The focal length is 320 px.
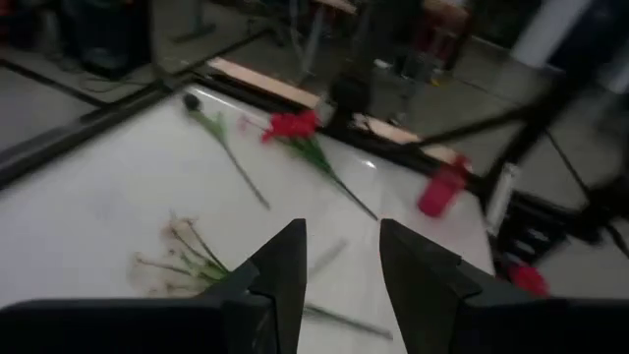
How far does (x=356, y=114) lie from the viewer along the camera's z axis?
0.711 meters

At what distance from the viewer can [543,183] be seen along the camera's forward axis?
9.084 feet

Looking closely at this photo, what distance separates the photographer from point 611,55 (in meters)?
0.507

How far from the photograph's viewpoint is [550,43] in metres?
5.032

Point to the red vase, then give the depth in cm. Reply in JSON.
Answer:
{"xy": [439, 189], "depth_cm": 59.6}

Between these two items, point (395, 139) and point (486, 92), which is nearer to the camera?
point (395, 139)

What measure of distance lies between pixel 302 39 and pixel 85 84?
2.212 metres

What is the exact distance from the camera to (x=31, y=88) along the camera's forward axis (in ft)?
6.308

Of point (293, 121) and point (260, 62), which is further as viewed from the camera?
point (260, 62)

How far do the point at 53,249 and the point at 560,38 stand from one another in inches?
259.86

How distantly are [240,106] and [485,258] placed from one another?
60.2 centimetres

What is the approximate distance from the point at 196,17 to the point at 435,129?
8.902 ft

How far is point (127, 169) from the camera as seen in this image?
50.7cm

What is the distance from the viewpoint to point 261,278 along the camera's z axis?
6.4 centimetres

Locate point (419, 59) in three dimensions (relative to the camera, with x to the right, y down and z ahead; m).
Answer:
(1.093, -1.286, 3.381)

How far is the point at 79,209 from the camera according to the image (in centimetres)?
42.9

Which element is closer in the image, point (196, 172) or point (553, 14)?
point (196, 172)

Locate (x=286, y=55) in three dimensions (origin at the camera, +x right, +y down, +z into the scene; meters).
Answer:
(-0.335, -1.377, 3.513)
